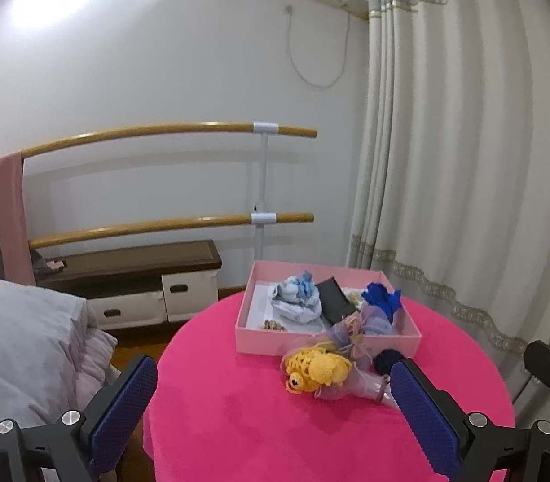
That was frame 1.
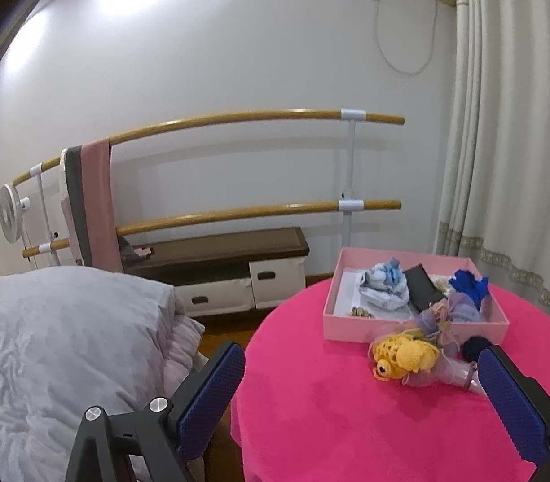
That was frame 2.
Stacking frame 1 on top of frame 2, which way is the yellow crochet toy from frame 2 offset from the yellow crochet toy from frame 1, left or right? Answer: right
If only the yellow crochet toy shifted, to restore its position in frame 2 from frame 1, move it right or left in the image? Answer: right
